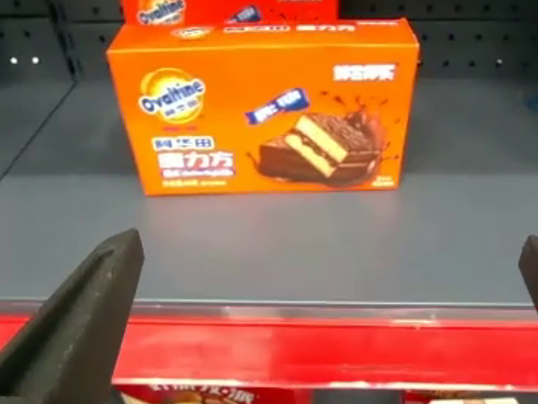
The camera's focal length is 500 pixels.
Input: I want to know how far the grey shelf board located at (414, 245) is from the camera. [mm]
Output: 288mm.
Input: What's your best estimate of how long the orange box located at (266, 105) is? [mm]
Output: 167mm.
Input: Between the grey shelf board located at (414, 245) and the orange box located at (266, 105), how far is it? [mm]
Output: 118mm.
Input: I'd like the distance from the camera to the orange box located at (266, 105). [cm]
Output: 28.4cm.
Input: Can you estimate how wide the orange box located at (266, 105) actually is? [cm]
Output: 9.8cm.
